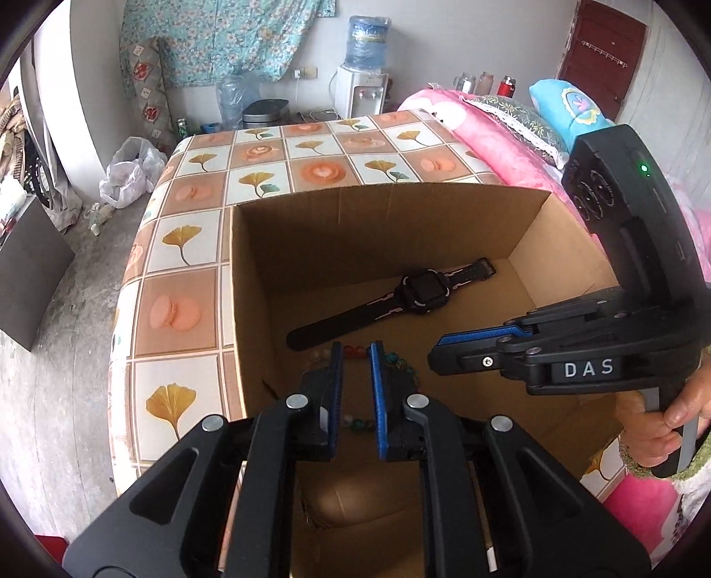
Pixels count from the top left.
Input: From this vantage point, how far off is pixel x=188, y=297 in cm?
Output: ~23.8 cm
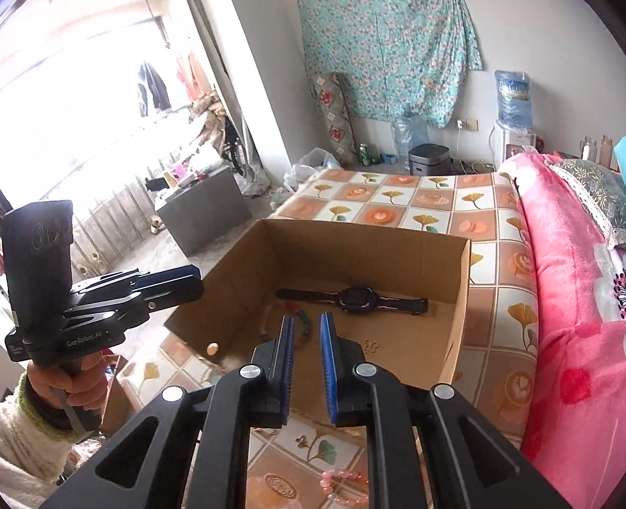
Input: From this vantage point, how far off is pixel x=184, y=153 in cm?
Output: ~180.3 cm
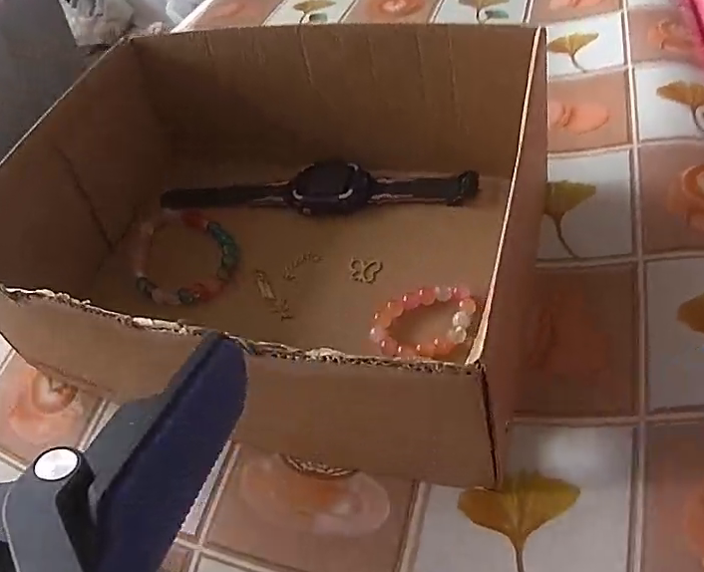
Input: From this vantage point, how far off is pixel x=181, y=473 in cm?
Output: ~9.4 cm
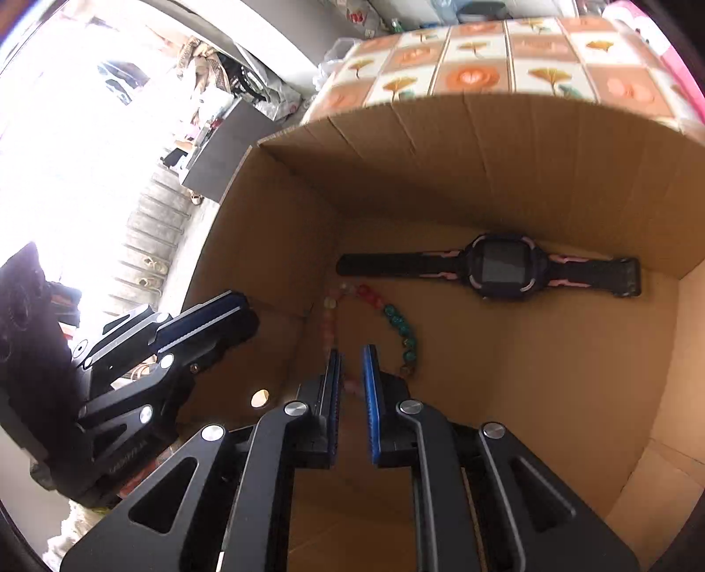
Input: From this vantage point, how far off is pixel x=153, y=218 in cm?
Output: ~185.0 cm
